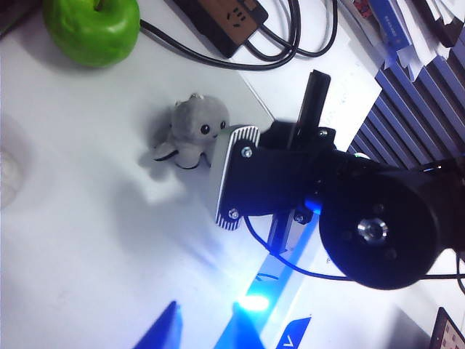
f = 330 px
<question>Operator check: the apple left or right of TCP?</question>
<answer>left</answer>
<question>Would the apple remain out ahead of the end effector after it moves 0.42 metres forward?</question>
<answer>no</answer>
